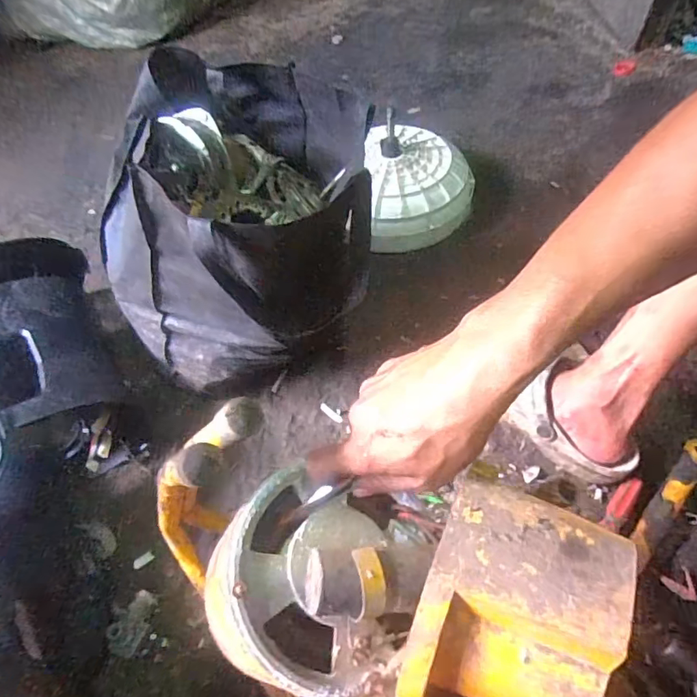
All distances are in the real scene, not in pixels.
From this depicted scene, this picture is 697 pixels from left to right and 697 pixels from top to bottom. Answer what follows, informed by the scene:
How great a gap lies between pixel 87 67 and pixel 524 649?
1.751 meters

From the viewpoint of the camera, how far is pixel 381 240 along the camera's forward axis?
859mm

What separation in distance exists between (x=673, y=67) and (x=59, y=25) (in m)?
1.617

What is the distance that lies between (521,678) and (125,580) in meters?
0.465

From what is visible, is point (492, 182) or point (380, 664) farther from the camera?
point (492, 182)

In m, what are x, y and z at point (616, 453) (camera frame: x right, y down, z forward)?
(0.315, 0.123, 0.592)

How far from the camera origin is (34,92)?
1.470 metres

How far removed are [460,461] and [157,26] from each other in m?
1.598

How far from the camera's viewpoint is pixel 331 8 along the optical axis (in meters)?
1.561

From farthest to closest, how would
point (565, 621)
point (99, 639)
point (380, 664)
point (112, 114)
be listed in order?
1. point (112, 114)
2. point (99, 639)
3. point (380, 664)
4. point (565, 621)

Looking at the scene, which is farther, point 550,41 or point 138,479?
point 550,41

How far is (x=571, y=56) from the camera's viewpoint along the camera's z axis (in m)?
1.256

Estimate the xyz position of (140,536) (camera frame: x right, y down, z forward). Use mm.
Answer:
(-254, 230, 616)

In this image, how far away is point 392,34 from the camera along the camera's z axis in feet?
4.508

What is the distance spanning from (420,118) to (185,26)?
82.4cm

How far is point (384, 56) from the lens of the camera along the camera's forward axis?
1344mm

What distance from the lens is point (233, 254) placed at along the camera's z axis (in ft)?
1.537

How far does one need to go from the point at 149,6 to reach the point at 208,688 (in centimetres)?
154.3

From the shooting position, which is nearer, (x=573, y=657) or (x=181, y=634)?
(x=573, y=657)

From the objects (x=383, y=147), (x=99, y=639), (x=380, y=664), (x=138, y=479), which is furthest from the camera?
(x=383, y=147)

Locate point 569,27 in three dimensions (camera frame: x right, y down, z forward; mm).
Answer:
(585, -850, 1337)

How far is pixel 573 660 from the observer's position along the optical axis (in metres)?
0.266

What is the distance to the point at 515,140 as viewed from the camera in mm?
1071
